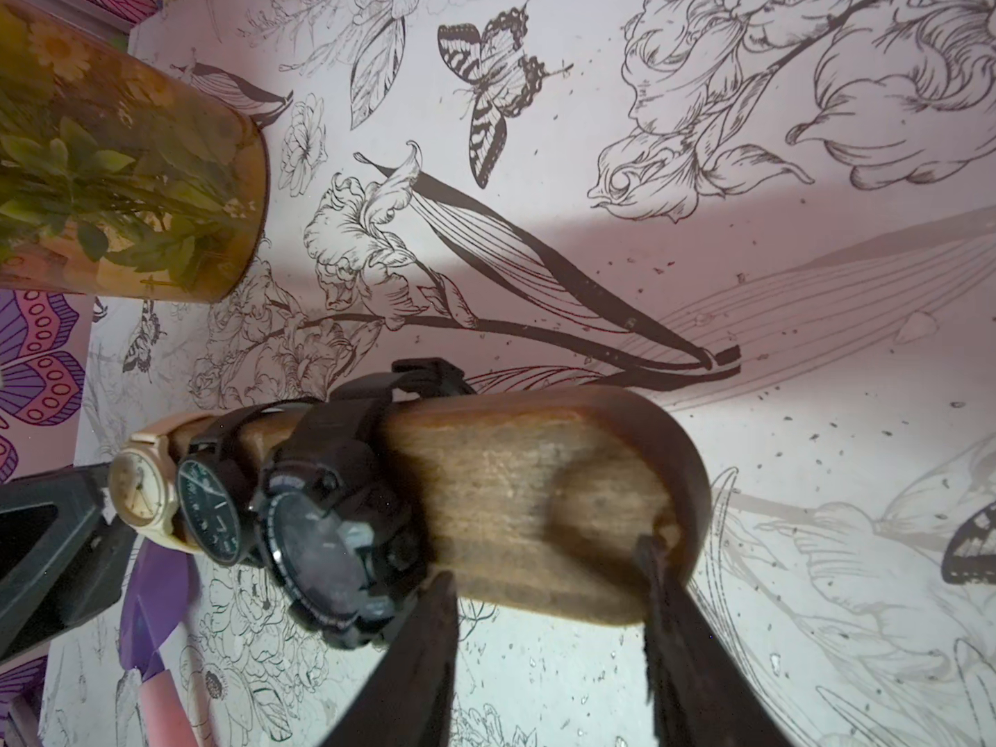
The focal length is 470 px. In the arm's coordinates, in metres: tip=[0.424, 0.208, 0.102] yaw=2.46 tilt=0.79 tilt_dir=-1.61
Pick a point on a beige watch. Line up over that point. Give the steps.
Beige watch: pixel (144, 501)
Going straight down, the gripper lands at: (578, 583)
Gap right in the picture ≈ -0.188 m
Gap up in the picture ≈ -0.002 m
Picture right, in the arm's axes = (cos(yaw), sin(yaw)) = (cos(2.46), sin(2.46)) = (-0.777, 0.630)
Picture up, in the arm's axes = (-sin(yaw), cos(yaw)) = (-0.630, -0.777)
Move = gap right × picture right + gap up × picture up = -0.188 × (-0.777, 0.630) + (-0.002) × (-0.630, -0.777) = (0.147, -0.117) m
Goal = tip + move = (0.424, 0.208) + (0.147, -0.117) = (0.571, 0.091) m
Distance to move = √(0.147² + (-0.117)²) = 0.188 m
Lined up already (within 0.02 m)? 0.188 ≥ 0.02, so no
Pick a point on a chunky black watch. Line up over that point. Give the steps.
Chunky black watch: pixel (339, 527)
Going straight down, the gripper lands at: (578, 583)
Gap right in the picture ≈ -0.058 m
Gap up in the picture ≈ 0.007 m
Picture right, in the arm's axes = (cos(yaw), sin(yaw)) = (cos(2.46), sin(2.46)) = (-0.777, 0.630)
Picture up, in the arm's axes = (-sin(yaw), cos(yaw)) = (-0.630, -0.777)
Move = gap right × picture right + gap up × picture up = -0.058 × (-0.777, 0.630) + 0.007 × (-0.630, -0.777) = (0.041, -0.042) m
Goal = tip + move = (0.424, 0.208) + (0.041, -0.042) = (0.465, 0.166) m
Distance to move = √(0.041² + (-0.042)²) = 0.059 m
Lined up already (within 0.02 m)? 0.059 ≥ 0.02, so no
